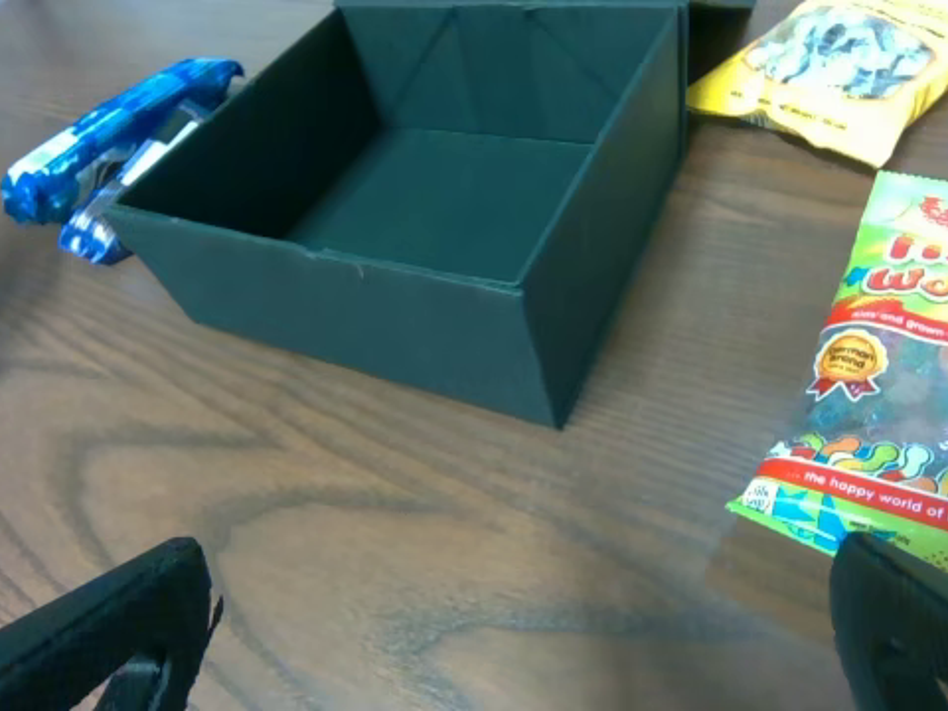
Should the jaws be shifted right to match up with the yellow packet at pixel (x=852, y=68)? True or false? True.
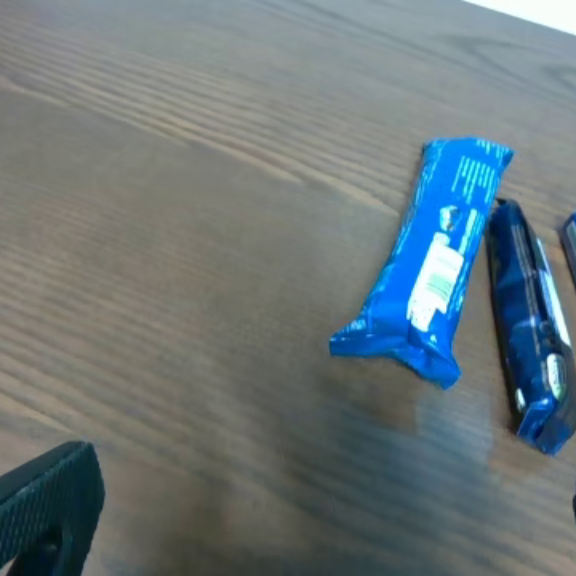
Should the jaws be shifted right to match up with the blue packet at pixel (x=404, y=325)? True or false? True.
